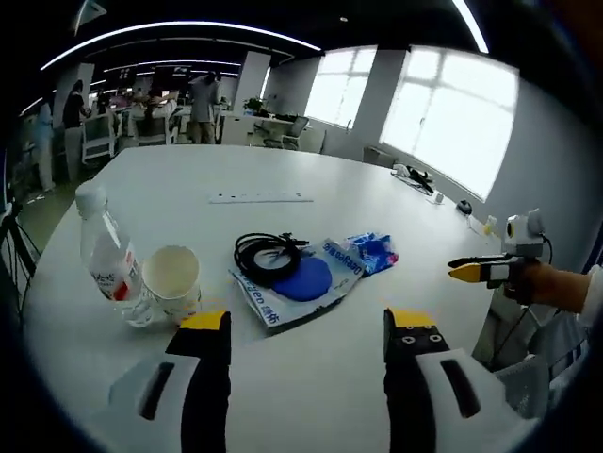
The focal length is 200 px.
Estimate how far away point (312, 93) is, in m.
3.955
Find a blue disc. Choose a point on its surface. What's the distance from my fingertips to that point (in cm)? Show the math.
Where the fingertips would meet: pixel (303, 301), depth ≈ 12.4 cm
Blue disc: pixel (303, 280), depth ≈ 29.7 cm
Forward = object depth - fingertip depth = 29.7 - 12.4 = 17.3 cm
Right of the fingertips ≈ -0.3 cm
Down from the fingertips ≈ 3.5 cm
Distance = sqrt(forward^2 + right^2 + down^2) = sqrt(17.3^2 + (-0.3)^2 + 3.5^2) = 17.7 cm
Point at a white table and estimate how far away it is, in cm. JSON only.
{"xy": [310, 169], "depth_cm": 85.7}
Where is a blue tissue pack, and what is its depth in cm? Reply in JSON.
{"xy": [374, 251], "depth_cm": 41.5}
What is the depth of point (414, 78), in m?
1.984
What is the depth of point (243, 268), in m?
0.279
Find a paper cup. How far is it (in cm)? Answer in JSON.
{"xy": [174, 281], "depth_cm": 18.1}
